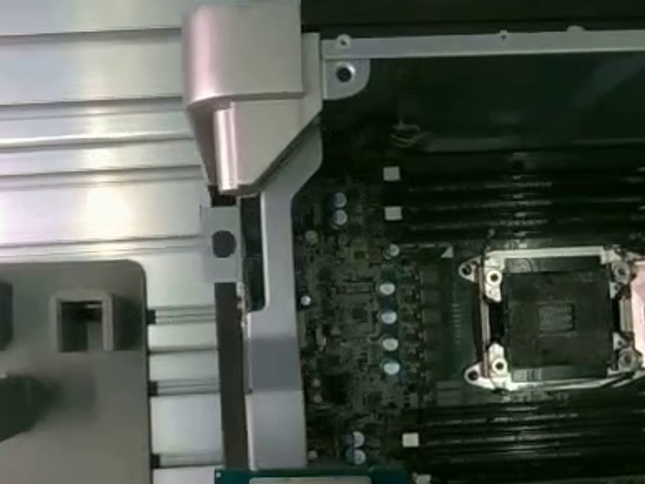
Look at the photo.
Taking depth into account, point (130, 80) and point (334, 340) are 0.184 m apart.
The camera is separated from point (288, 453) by 0.190 m.
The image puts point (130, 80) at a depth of 0.373 m.
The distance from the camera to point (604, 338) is 0.359 m.
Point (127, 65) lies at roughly 0.374 m from the camera.
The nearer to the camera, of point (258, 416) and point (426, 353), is point (258, 416).
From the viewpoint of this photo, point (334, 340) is 0.347 m away.
